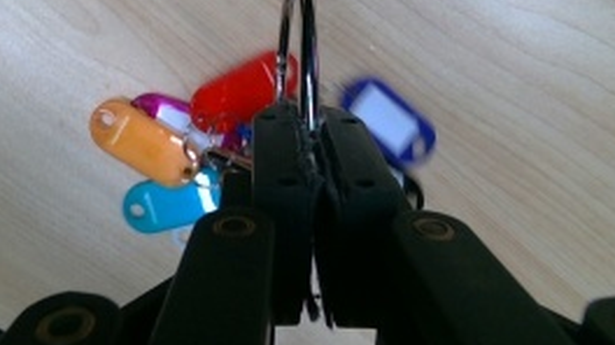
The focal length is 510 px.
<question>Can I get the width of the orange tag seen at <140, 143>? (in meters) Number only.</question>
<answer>0.020</answer>
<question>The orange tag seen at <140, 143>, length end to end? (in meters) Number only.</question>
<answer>0.047</answer>
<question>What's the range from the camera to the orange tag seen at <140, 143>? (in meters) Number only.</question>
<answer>0.202</answer>
